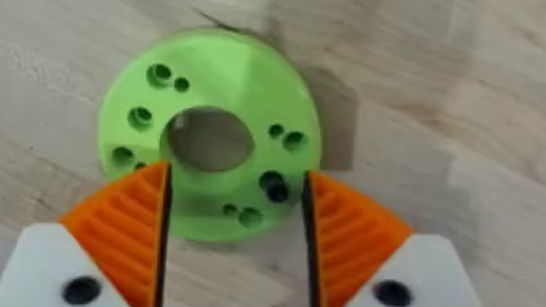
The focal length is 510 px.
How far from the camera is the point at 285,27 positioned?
0.203 metres

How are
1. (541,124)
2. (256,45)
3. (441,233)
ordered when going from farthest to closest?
(441,233) > (541,124) > (256,45)

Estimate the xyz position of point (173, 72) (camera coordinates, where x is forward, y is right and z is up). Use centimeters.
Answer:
(18.9, -3.7, 3.0)

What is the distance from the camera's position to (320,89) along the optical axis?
0.213m

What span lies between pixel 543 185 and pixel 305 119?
0.112 m

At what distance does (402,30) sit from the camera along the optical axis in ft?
0.669

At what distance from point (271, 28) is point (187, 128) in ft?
0.178

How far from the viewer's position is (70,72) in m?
0.210

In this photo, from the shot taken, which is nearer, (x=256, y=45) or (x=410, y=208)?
(x=256, y=45)

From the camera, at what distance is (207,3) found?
19.9 centimetres

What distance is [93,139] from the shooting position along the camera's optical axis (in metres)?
0.222

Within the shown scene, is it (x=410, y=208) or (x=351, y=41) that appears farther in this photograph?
(x=410, y=208)

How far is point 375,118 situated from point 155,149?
0.301 feet

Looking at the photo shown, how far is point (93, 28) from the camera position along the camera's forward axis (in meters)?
0.203

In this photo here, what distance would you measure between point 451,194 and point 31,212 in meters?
0.194

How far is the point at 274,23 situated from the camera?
0.202 m

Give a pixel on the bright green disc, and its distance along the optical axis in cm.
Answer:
(208,135), 21.8 cm

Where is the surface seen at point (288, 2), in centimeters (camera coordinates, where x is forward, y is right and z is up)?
(19.9, 0.6, 5.8)
